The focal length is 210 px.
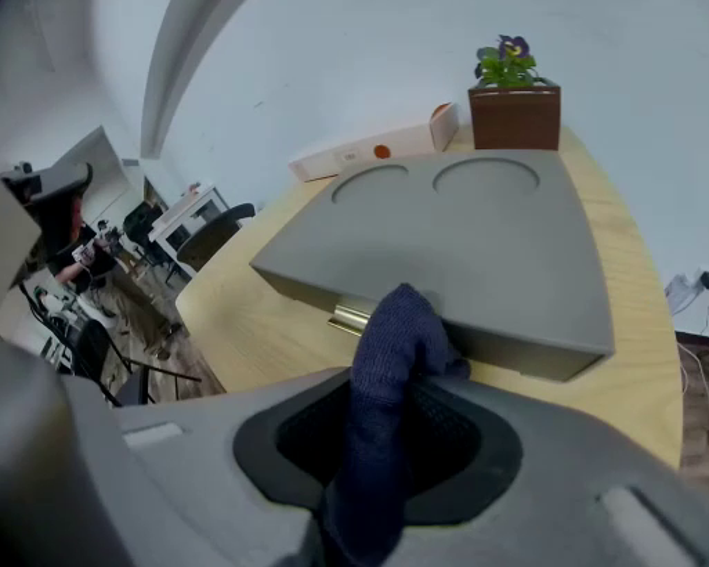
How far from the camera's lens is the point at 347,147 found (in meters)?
0.320

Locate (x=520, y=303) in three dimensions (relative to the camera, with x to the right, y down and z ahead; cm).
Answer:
(6.7, 0.9, 7.0)

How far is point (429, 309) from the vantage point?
99mm

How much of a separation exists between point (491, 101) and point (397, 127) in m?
0.141

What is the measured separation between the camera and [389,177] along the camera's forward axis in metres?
0.187

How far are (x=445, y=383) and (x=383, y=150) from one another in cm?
33.3

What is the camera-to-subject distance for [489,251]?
3.55 inches

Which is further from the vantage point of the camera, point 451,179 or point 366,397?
point 451,179

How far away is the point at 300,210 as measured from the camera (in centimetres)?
21.3

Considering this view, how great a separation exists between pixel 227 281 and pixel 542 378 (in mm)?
361

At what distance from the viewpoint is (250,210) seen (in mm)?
1135

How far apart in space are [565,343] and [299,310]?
18.8cm

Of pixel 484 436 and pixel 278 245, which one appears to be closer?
pixel 484 436

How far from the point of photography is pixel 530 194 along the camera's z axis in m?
0.101

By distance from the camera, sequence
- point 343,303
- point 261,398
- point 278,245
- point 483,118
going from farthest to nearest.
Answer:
point 483,118 → point 278,245 → point 343,303 → point 261,398

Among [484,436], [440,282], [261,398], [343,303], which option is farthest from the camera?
[343,303]

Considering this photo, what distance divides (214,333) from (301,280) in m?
0.168

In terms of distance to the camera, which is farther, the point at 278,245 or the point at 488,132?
the point at 488,132

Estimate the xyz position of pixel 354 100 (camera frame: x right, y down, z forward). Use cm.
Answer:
(-1.5, -49.0, 44.7)

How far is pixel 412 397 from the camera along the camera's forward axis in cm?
8.6

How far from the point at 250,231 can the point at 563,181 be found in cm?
45.2

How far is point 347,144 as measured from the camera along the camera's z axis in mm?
316

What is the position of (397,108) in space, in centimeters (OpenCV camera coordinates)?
(9.5, -43.5, 41.2)
